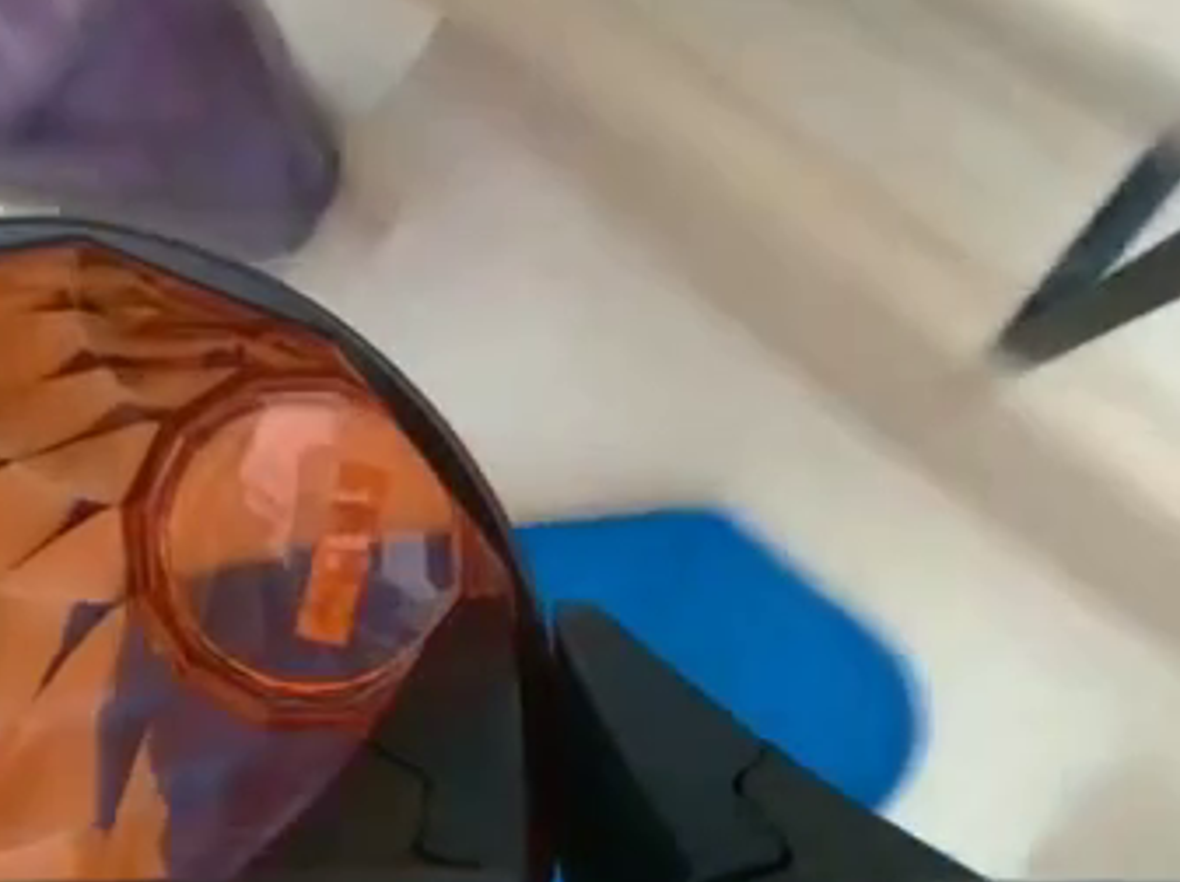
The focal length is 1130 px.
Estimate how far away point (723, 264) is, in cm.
31.1
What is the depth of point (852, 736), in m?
0.297
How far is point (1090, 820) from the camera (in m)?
0.288
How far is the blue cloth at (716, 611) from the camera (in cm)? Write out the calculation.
Physical size ≈ 10.6 cm
Edges: (575, 521), (917, 740)
Apparent size = √((917 − 575)² + (740 − 521)²) = 406 px
Depth = focal length × physical size ÷ apparent size = 1130 × 10.6 ÷ 406 = 29.5 cm
